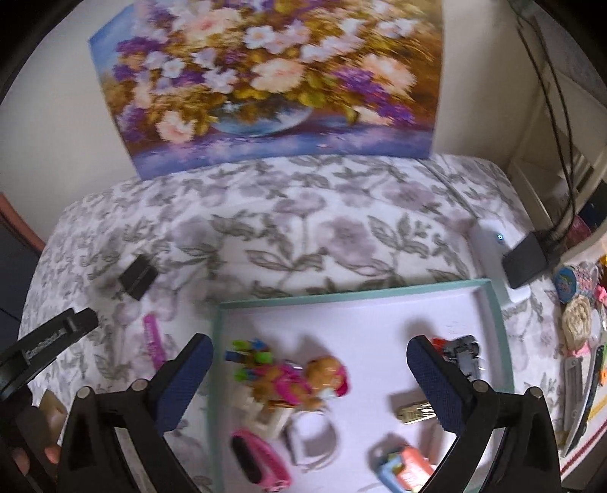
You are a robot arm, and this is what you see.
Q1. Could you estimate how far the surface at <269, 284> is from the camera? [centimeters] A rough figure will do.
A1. 25 centimeters

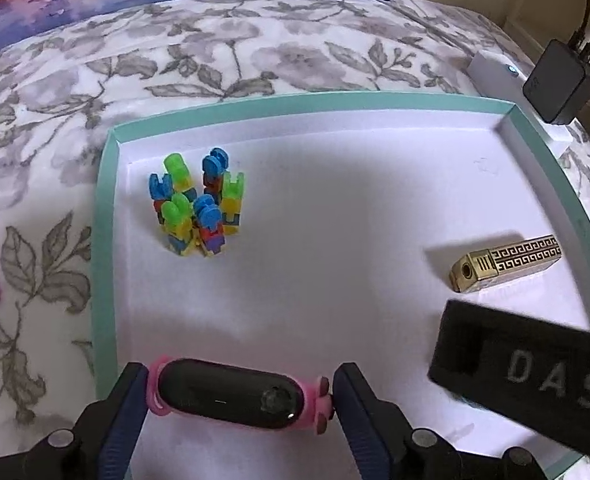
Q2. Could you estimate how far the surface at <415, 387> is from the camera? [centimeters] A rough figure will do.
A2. 15 centimeters

